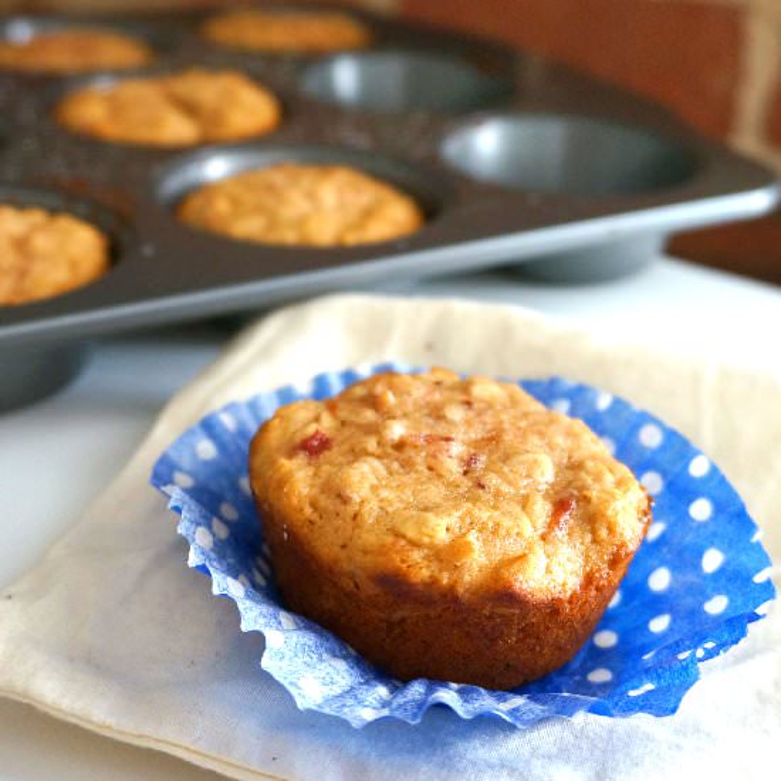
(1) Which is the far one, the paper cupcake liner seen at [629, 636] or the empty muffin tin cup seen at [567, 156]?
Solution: The empty muffin tin cup.
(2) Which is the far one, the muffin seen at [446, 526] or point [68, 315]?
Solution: Point [68, 315].
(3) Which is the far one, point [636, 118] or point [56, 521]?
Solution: Point [636, 118].
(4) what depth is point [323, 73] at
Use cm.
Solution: 57.1 cm.
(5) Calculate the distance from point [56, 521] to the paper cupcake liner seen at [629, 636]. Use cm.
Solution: 10.9 cm.
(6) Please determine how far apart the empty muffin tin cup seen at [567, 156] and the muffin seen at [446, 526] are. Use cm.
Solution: 25.5 cm.
